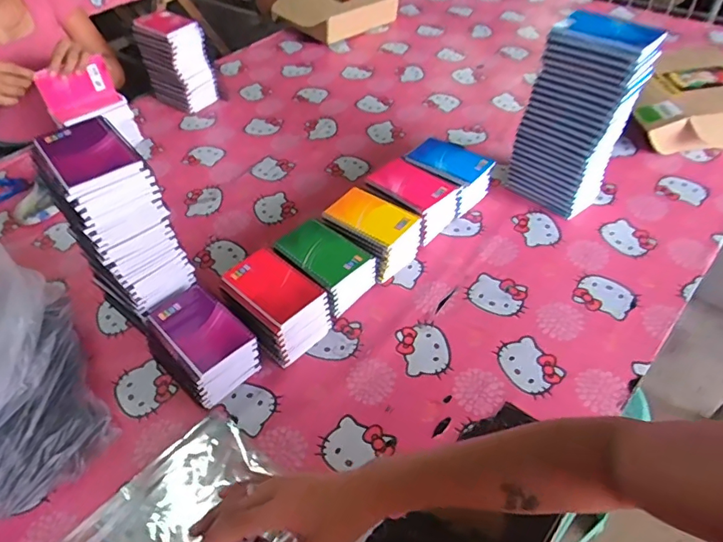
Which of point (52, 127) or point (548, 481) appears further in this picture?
point (52, 127)

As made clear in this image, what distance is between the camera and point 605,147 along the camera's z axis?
85.8 cm

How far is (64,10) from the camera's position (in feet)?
3.769

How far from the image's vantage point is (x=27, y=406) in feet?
1.866

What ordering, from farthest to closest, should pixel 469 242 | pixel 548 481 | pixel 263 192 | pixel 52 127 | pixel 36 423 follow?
pixel 52 127
pixel 263 192
pixel 469 242
pixel 36 423
pixel 548 481

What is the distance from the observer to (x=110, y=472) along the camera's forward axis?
60.6cm

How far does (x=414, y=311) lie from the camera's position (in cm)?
76.7

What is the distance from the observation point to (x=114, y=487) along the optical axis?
1.954 ft

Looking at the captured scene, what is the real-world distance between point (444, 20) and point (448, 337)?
4.138ft

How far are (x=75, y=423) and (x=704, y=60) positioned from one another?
1.524 m

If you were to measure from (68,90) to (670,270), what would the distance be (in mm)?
1162

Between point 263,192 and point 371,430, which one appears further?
point 263,192

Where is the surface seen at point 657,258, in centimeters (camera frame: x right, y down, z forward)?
(49.4, -2.1, 86.7)

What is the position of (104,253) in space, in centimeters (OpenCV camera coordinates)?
(-30.9, -2.0, 58.9)

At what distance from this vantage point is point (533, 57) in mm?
1469

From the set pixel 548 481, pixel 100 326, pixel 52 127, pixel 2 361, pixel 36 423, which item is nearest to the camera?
pixel 548 481

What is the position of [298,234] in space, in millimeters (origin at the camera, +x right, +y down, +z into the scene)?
(-100, -57, 785)

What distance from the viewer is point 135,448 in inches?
24.69

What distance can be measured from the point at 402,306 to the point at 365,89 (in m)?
0.718

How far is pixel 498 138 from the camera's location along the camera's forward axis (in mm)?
1109

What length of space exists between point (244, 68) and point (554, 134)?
2.843ft

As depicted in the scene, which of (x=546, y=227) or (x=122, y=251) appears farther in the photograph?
(x=546, y=227)

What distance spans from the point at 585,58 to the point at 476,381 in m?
0.518
